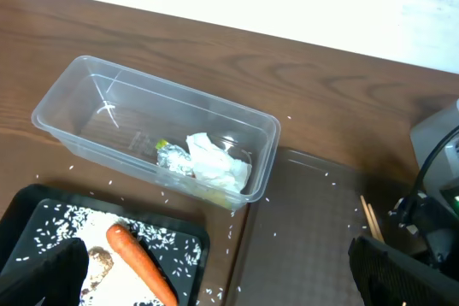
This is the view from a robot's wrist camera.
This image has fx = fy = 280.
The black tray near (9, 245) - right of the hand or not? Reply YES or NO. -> NO
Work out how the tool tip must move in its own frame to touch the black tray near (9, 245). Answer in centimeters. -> Go 28.2 cm left, 20.3 cm down and 20.4 cm forward.
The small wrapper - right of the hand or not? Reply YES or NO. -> NO
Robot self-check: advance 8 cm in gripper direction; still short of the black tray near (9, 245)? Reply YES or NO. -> YES
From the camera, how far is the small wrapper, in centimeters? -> The small wrapper sits about 43.1 cm away.
